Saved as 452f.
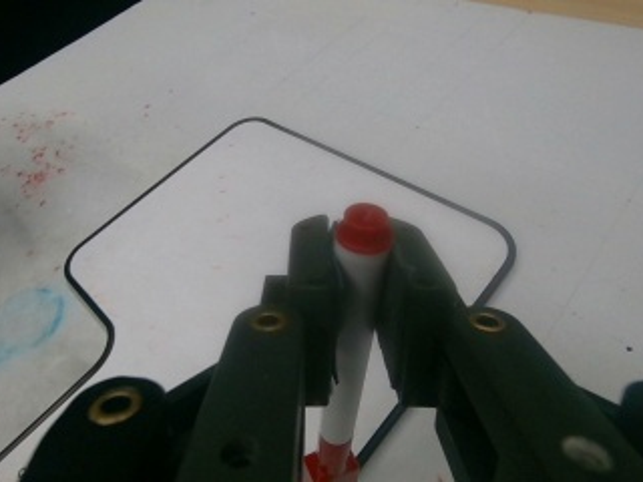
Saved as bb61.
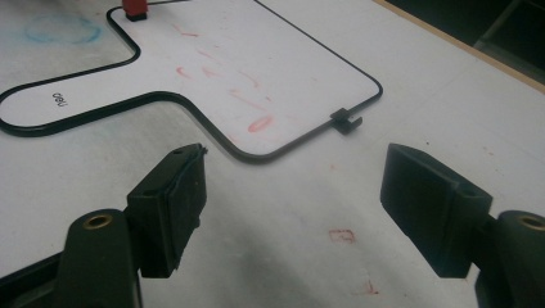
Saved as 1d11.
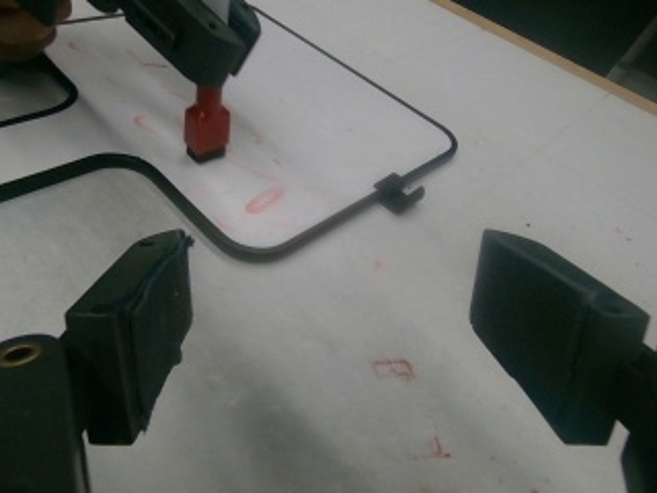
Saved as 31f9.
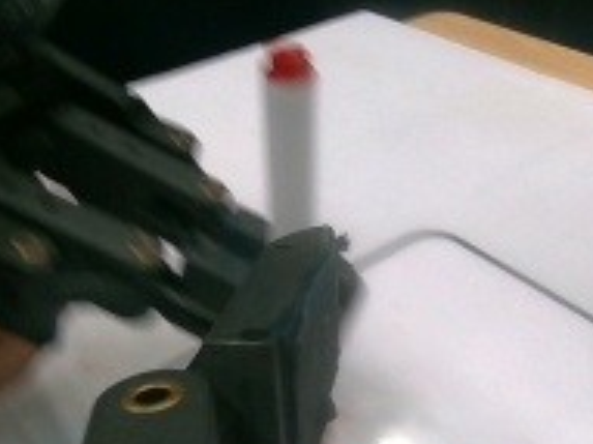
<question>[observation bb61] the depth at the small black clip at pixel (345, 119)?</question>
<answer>roughly 0.201m</answer>
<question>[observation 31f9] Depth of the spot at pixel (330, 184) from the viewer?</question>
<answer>roughly 0.383m</answer>
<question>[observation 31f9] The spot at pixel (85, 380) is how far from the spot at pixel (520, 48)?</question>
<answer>roughly 0.443m</answer>
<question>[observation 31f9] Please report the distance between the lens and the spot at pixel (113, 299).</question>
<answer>roughly 0.159m</answer>
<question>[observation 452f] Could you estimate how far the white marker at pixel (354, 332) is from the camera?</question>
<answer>roughly 0.097m</answer>
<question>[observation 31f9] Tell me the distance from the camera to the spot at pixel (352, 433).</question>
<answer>roughly 0.236m</answer>
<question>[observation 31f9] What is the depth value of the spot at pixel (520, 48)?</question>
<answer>roughly 0.561m</answer>
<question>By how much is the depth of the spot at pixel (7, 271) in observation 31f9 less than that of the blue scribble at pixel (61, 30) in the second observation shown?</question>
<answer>0.057m</answer>
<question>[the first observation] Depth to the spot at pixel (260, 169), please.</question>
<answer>roughly 0.270m</answer>
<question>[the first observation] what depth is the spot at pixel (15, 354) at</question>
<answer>roughly 0.223m</answer>
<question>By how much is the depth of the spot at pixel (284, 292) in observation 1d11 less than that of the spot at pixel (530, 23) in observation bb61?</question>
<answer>1.074m</answer>
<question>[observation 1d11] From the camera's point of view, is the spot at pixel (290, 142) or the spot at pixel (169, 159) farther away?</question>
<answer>the spot at pixel (290, 142)</answer>
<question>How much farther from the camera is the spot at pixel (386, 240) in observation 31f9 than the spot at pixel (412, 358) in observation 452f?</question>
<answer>0.256m</answer>
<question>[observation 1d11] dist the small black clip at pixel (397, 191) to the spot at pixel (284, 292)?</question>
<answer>roughly 0.080m</answer>
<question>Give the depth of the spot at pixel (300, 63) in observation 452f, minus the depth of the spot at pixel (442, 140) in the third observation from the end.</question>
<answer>0.123m</answer>
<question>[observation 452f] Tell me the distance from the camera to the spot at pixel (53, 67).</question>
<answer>roughly 0.425m</answer>
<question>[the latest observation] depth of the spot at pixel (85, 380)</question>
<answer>roughly 0.284m</answer>
